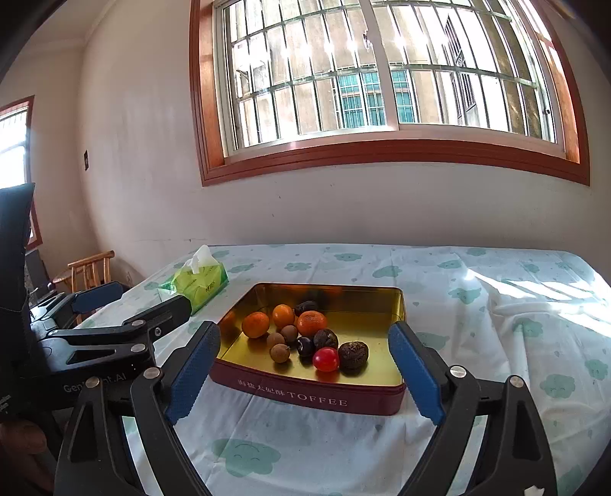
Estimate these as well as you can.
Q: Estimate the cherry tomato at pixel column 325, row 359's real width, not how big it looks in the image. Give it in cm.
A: The cherry tomato at pixel column 325, row 359: about 3.1 centimetres.
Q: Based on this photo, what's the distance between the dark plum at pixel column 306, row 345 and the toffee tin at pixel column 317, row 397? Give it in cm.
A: Just about 8.6 centimetres.
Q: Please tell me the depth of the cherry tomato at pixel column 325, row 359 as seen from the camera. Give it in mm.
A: Its depth is about 252 millimetres.
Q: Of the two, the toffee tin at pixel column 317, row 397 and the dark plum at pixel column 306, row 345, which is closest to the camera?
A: The toffee tin is nearer.
